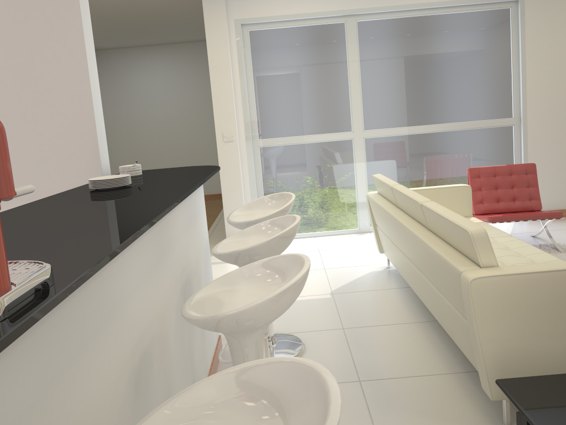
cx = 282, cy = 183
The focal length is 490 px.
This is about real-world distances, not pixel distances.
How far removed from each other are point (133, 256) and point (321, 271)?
3313 mm

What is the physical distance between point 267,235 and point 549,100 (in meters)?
4.90

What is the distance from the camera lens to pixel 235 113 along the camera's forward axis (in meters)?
5.81

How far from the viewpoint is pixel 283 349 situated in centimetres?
310

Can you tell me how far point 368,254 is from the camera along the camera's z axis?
17.1 feet

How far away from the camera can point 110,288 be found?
55.0 inches

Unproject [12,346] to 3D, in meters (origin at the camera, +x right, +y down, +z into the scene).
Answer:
(-0.49, 0.30, 0.89)

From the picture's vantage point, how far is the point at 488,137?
603 centimetres

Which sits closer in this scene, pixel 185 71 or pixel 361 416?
pixel 361 416

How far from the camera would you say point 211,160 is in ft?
33.1

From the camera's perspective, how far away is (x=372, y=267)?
476cm

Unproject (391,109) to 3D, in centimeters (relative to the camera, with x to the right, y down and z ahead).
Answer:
(132, -91, 597)

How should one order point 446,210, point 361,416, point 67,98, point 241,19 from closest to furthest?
point 361,416 < point 446,210 < point 67,98 < point 241,19

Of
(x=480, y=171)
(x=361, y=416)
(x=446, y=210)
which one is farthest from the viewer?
(x=480, y=171)

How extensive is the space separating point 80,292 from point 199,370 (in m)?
1.52

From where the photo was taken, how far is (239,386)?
40.8 inches

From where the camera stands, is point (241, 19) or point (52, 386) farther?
point (241, 19)

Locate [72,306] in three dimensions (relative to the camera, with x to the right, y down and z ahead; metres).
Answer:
(-0.49, 0.29, 1.14)

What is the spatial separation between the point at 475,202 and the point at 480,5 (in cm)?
242

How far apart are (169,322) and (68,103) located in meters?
1.72

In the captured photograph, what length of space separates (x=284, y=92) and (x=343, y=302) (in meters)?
2.92

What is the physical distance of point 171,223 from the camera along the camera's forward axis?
2199mm

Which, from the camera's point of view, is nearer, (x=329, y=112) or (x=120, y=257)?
(x=120, y=257)
